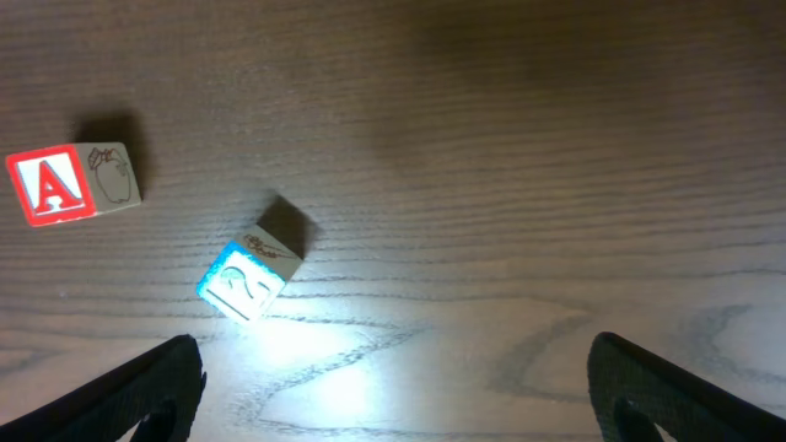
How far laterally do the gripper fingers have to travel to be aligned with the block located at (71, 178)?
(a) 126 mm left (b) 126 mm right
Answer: a
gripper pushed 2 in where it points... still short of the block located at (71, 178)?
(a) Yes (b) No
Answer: a
